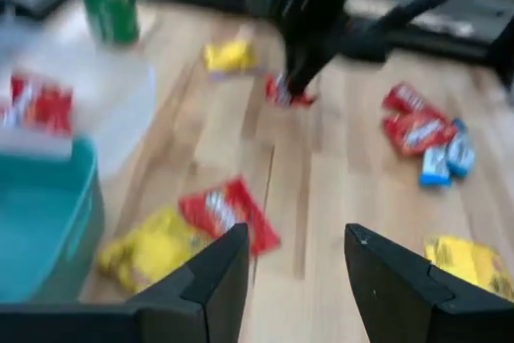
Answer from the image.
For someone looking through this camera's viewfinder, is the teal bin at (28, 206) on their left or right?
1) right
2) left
2
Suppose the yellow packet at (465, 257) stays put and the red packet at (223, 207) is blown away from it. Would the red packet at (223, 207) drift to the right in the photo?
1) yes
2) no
2
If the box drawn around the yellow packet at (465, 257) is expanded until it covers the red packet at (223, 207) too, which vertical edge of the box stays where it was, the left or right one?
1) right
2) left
1
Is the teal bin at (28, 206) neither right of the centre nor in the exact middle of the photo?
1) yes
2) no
1
